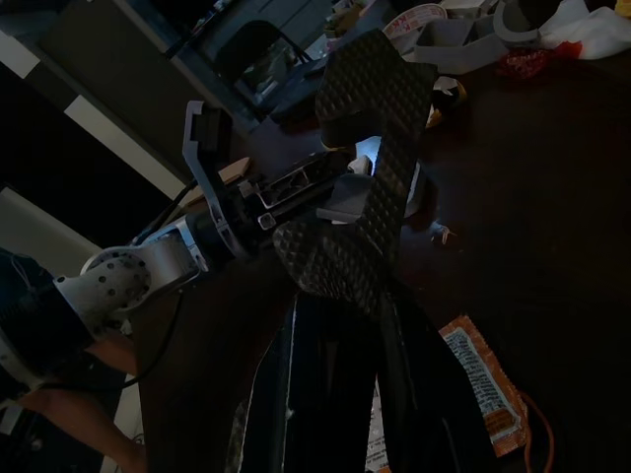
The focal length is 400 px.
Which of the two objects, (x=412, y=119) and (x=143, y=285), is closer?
(x=412, y=119)

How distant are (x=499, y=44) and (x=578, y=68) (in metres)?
0.074

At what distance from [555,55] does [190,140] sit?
27.9 cm

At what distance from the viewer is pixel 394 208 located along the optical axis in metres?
0.094

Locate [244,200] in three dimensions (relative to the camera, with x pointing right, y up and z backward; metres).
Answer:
(-0.055, 0.023, -0.297)

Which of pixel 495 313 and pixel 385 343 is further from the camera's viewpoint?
pixel 495 313

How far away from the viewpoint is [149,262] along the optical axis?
0.315 m

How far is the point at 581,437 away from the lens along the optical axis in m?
0.155

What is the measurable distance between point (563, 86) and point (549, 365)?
210 mm

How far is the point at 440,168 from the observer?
31.1cm

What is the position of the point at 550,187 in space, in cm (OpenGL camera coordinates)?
(13.9, 2.6, -23.7)

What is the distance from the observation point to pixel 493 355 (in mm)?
193

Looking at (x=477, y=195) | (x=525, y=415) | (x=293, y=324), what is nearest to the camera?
(x=293, y=324)

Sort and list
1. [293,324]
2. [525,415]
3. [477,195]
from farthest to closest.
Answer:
[477,195], [525,415], [293,324]

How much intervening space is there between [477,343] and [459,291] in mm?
38

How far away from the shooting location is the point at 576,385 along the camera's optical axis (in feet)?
0.544

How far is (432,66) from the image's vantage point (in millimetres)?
104

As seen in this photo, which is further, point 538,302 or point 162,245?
point 162,245

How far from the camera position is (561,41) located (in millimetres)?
295

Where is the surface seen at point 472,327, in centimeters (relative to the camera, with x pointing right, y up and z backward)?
(8.1, -5.0, -20.8)

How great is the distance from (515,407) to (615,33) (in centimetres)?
25.7

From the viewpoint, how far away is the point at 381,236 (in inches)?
3.61

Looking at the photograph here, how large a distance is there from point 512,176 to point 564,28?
13.3 centimetres
